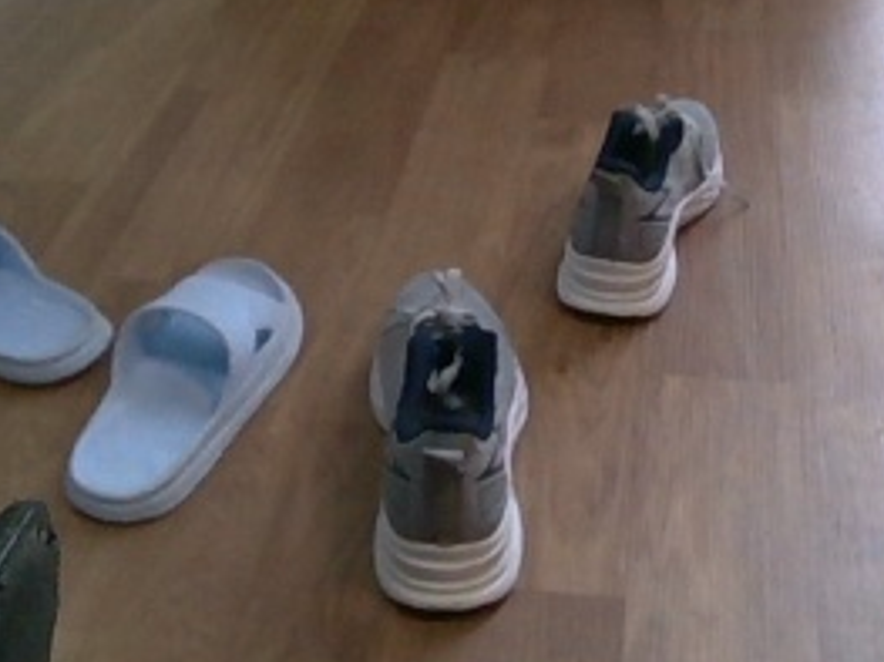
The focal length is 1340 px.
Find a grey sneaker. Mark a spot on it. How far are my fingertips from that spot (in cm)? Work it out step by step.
Where the fingertips would meet: at (609, 551), depth: about 10.0 cm
Grey sneaker: at (657, 169), depth: about 98.2 cm
Ahead = object depth - fingertip depth = 98.2 - 10.0 = 88.2 cm
Right of the fingertips: about 10.4 cm
Down from the fingertips: about -8.2 cm
Distance = sqrt(ahead^2 + right^2 + down^2) = sqrt(88.2^2 + 10.4^2 + (-8.2)^2) = 89.2 cm
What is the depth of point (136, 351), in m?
0.91
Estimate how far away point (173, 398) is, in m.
0.88
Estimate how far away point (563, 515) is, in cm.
81.7
